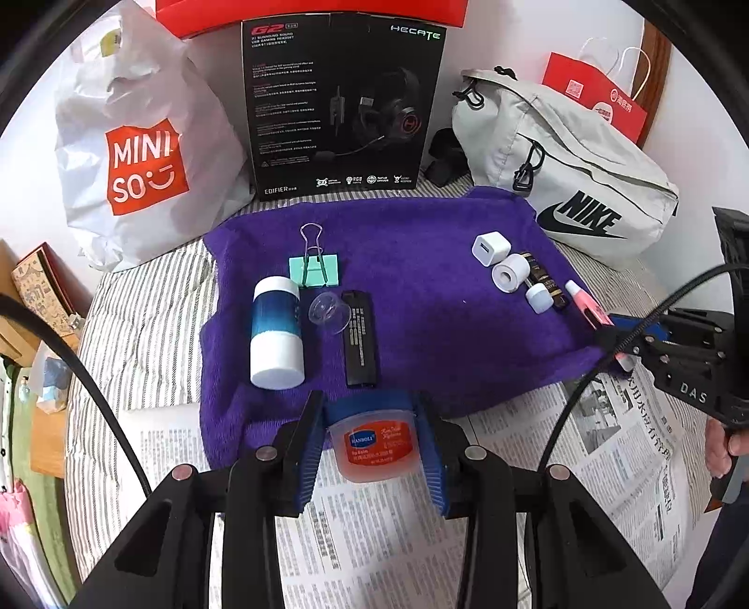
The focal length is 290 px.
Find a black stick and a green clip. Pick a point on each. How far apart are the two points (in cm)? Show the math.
Black stick: pixel (359, 339), depth ≈ 20.4 cm
Green clip: pixel (313, 269), depth ≈ 23.7 cm
Difference in the image plane ≈ 6.9 cm
Depth difference = 23.7 - 20.4 = 3.3 cm
Total distance = √(difference in the image plane² + depth difference²) = √(6.9² + 3.3²) = 7.6 cm
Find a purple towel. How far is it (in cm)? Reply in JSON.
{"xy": [421, 328], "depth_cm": 22.7}
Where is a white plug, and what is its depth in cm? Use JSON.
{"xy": [489, 248], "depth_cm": 26.0}
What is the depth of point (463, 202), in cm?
28.9
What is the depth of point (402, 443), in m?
0.10
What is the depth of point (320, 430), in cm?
10.3
